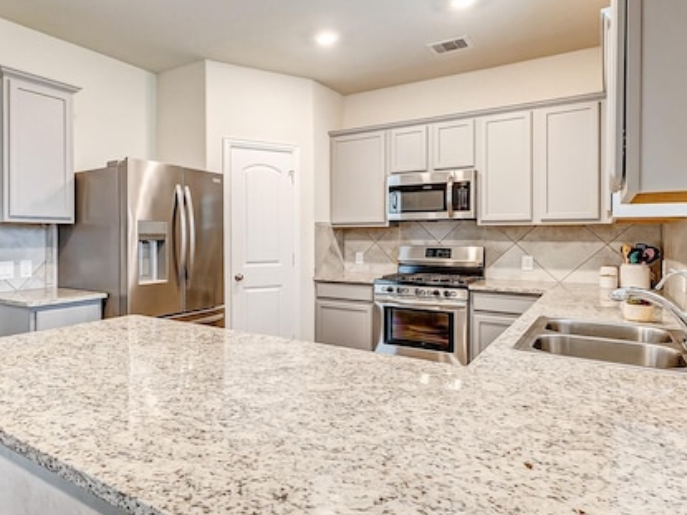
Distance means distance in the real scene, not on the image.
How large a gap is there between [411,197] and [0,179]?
3022 millimetres

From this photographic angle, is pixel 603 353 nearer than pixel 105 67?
Yes

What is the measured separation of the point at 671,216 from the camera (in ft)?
8.13

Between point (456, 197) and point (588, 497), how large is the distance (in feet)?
11.4

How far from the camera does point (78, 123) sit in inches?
134

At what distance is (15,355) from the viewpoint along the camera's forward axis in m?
1.23

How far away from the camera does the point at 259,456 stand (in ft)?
2.38

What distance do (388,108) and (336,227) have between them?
122 centimetres

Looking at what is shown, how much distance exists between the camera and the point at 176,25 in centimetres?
312

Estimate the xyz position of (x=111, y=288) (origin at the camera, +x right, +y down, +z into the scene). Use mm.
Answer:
(-1428, 193, 2824)

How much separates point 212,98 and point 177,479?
3574mm

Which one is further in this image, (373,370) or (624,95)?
(373,370)

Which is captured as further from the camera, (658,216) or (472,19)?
(472,19)

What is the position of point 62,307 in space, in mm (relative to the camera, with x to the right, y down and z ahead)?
(-1633, 288, 2626)

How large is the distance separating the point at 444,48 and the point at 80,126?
282 centimetres

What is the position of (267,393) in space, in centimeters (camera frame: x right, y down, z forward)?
(-16, 28, 101)

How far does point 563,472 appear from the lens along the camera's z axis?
74cm

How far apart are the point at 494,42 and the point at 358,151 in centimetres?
136

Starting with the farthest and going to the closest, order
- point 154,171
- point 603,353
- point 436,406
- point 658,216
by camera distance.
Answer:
point 154,171, point 658,216, point 603,353, point 436,406

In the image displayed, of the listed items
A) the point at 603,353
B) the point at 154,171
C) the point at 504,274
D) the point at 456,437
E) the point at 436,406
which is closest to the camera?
the point at 456,437

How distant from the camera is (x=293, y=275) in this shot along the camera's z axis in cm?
422

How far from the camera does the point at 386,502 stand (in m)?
0.62

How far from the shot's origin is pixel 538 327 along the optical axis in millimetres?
2155
